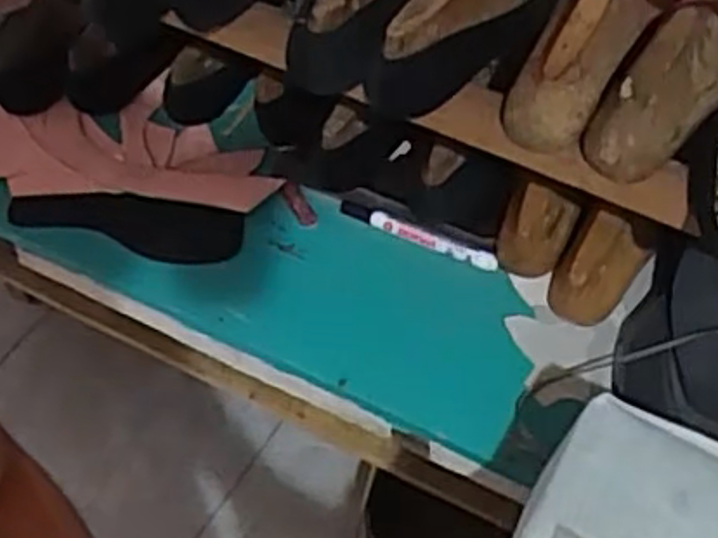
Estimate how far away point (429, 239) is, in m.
0.882
